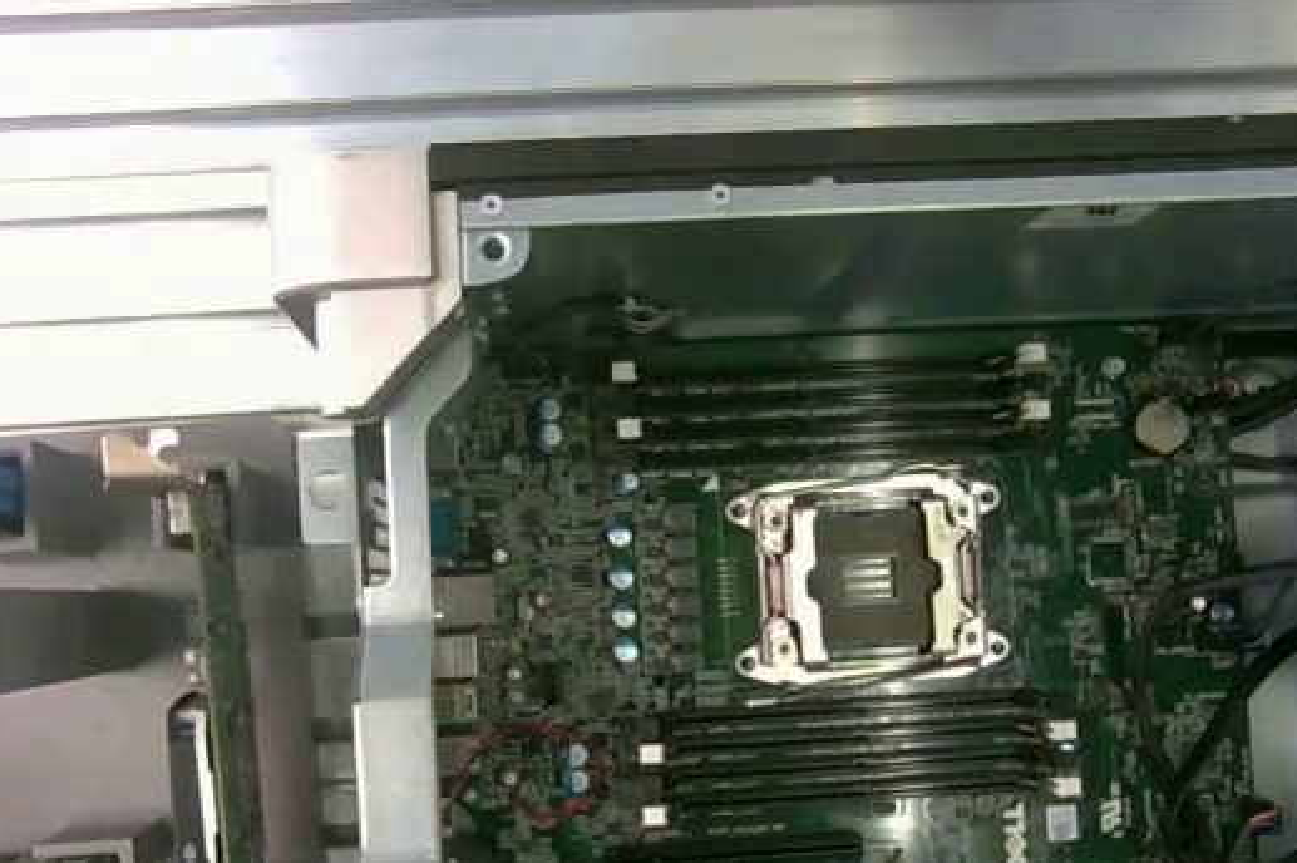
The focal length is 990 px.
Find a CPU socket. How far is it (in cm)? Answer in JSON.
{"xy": [866, 558], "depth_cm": 36.1}
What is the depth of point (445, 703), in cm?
34.0
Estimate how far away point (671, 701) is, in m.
0.361
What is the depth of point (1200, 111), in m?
0.391
